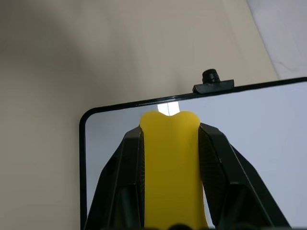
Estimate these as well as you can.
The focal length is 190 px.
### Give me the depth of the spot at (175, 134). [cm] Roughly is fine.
9 cm

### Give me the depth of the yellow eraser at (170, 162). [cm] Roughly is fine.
9 cm

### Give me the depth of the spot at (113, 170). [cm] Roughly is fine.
7 cm

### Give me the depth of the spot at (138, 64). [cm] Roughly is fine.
21 cm

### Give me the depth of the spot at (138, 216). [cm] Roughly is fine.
6 cm

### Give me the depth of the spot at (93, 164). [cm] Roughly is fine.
14 cm

